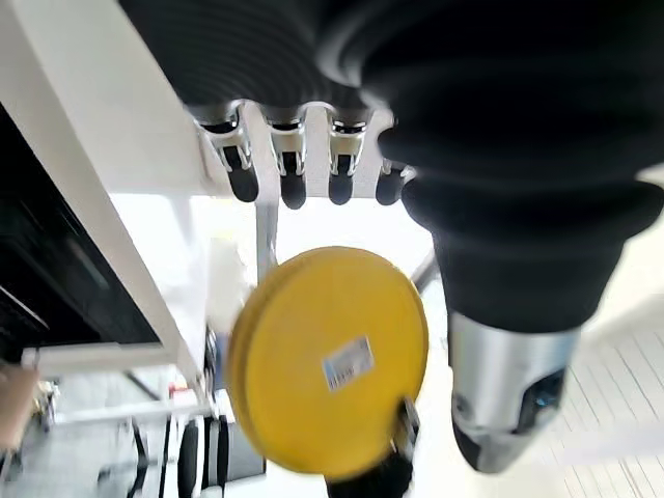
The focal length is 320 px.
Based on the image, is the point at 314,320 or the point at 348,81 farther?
the point at 314,320

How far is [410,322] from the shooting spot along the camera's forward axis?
297 mm

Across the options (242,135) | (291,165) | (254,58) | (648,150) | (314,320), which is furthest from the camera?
(314,320)

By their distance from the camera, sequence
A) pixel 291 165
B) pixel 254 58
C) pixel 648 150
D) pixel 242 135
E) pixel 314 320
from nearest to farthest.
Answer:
pixel 648 150 → pixel 254 58 → pixel 242 135 → pixel 291 165 → pixel 314 320

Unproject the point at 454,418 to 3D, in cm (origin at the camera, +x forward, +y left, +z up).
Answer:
(7.7, -2.8, -3.6)

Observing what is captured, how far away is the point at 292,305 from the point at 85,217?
0.208 meters

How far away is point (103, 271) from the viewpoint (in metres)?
0.418

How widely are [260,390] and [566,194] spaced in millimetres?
226

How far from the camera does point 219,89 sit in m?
0.077

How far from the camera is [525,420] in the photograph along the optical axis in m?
0.068

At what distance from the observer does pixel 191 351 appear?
58.9cm

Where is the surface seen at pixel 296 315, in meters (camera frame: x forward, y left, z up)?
(0.244, 0.032, -0.037)

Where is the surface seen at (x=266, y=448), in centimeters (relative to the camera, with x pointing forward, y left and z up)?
(23.5, 5.2, -13.2)

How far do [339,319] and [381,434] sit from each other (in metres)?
0.118

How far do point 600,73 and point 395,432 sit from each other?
12.30 inches

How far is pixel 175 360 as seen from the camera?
61.7cm

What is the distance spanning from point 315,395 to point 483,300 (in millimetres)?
226

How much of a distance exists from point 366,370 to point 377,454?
0.273 ft

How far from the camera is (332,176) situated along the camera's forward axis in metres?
0.169

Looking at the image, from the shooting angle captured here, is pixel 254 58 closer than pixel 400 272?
Yes

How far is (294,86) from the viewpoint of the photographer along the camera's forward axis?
0.235 ft

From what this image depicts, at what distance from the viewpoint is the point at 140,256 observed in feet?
1.130

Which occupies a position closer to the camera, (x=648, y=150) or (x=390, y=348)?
(x=648, y=150)
